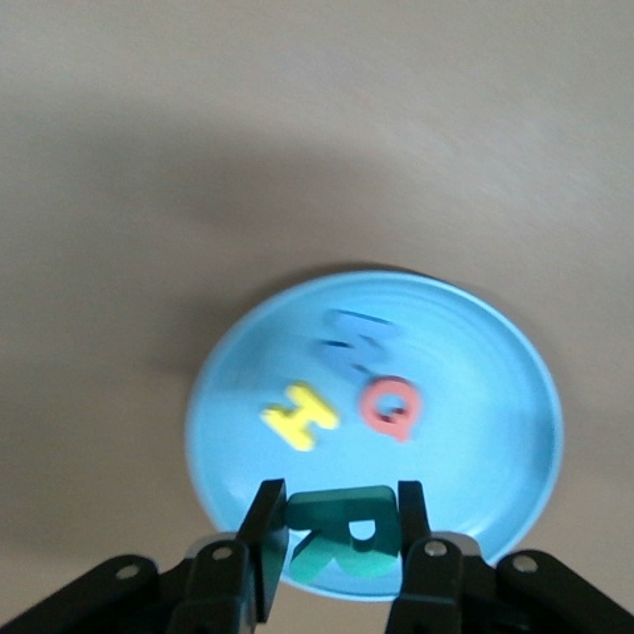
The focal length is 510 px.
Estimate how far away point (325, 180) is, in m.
0.257
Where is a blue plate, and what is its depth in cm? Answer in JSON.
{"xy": [482, 443], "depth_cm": 29.1}
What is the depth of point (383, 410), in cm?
28.3
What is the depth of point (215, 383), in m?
0.265
